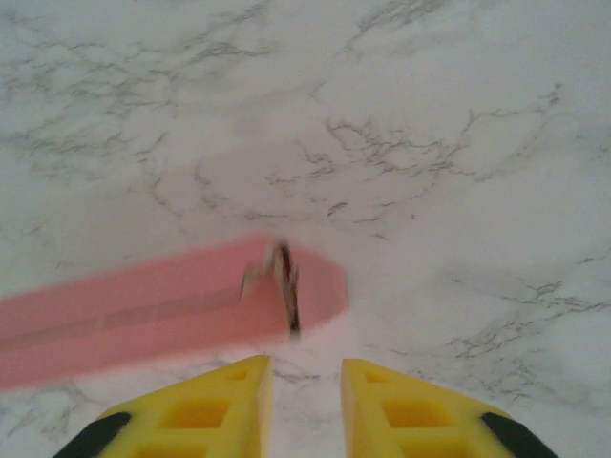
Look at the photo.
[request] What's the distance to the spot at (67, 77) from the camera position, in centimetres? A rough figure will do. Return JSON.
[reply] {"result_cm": 32}
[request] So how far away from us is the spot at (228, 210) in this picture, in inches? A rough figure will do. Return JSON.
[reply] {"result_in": 10}
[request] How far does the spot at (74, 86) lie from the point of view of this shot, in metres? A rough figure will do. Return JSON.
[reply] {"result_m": 0.32}
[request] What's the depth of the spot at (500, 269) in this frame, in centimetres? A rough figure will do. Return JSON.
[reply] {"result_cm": 22}
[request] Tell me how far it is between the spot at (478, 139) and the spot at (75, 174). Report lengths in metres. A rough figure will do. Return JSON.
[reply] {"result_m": 0.30}
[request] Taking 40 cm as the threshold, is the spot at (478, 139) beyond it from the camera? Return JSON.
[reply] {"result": false}
